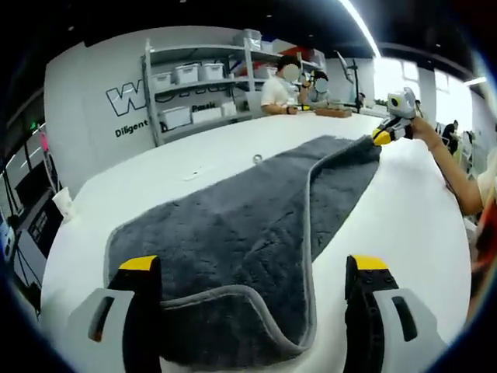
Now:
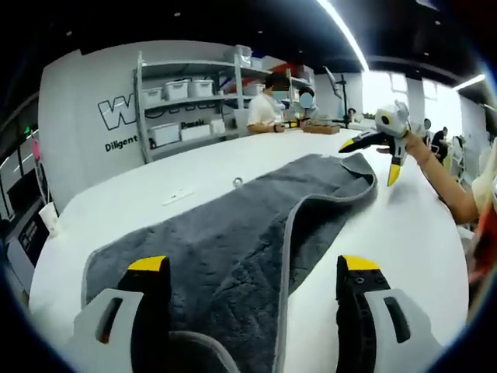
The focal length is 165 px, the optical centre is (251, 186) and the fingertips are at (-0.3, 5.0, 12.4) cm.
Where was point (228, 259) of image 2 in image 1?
[257, 226]
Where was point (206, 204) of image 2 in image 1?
[230, 178]
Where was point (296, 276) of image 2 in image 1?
[320, 238]
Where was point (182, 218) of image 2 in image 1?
[206, 192]
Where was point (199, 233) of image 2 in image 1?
[225, 204]
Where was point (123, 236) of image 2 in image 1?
[146, 211]
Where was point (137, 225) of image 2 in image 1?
[160, 200]
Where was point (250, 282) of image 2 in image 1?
[279, 242]
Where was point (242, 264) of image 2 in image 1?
[270, 228]
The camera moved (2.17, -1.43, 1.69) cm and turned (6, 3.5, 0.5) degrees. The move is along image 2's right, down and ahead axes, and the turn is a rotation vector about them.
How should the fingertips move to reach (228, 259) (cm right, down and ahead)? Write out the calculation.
Same point in image 1: (257, 226)
Lens distortion: too large to triangulate
Depth by eye ≈ 17.7 cm
Right of the camera ≈ -2.7 cm
Down from the camera ≈ 8.4 cm
From the fingertips = (right, down, depth) - fingertips = (-2.7, 8.4, 17.7) - (-0.3, 5.0, 12.4) = (-2.4, 3.4, 5.3) cm
Would the fingertips close on that exact spot? no
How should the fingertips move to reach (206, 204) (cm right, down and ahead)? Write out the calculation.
Same point in image 1: (230, 178)
Lens distortion: too large to triangulate
Depth by eye ≈ 30.4 cm
Right of the camera ≈ -8.7 cm
Down from the camera ≈ 3.5 cm
From the fingertips = (right, down, depth) - fingertips = (-8.7, 3.5, 30.4) - (-0.3, 5.0, 12.4) = (-8.4, -1.5, 18.0) cm
Would the fingertips close on that exact spot? no
